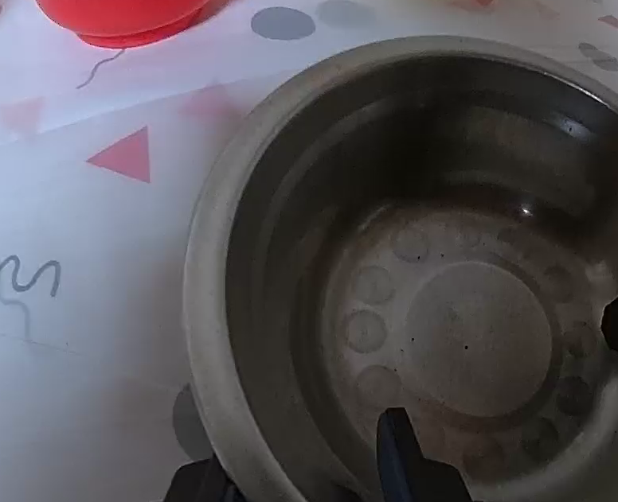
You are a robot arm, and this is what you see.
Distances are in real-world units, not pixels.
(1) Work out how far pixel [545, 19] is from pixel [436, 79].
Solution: roughly 193 mm
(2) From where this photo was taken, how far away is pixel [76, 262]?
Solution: roughly 146 mm
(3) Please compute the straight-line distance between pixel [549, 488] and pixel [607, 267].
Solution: roughly 79 mm
